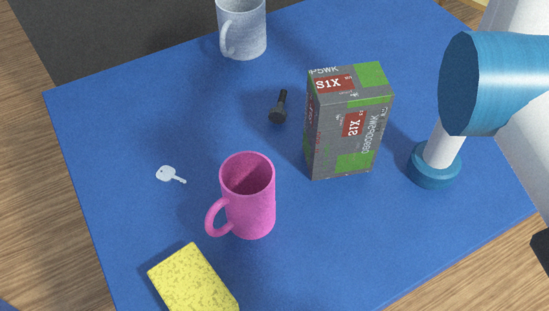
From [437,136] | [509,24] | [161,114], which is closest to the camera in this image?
[509,24]

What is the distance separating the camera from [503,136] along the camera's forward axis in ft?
0.676

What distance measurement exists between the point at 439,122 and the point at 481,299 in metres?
0.944

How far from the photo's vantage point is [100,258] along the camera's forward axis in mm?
555

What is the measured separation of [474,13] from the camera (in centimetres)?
208.1

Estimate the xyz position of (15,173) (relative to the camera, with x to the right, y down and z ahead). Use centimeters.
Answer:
(-92.7, 6.6, 153.7)

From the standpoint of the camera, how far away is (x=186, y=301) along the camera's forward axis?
0.487 meters

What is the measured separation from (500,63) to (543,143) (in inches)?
1.59

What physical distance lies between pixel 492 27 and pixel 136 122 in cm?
57.5

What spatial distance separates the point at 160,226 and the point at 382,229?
29.9cm

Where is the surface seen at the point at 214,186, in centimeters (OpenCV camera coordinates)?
(-8.6, 4.4, 62.0)

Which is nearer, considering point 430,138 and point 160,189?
point 430,138

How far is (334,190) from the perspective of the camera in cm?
61.4

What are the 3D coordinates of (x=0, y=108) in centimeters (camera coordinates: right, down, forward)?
(-109.9, -18.9, 172.8)

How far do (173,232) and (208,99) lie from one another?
24.7 centimetres

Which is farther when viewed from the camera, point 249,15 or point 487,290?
point 487,290

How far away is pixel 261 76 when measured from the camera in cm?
75.5

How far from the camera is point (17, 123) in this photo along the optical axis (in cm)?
168.0

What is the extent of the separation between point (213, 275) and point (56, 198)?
1.184m

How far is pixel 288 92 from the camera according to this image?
0.732 metres

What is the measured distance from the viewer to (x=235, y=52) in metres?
0.769

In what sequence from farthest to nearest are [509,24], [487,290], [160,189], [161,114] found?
[487,290]
[161,114]
[160,189]
[509,24]
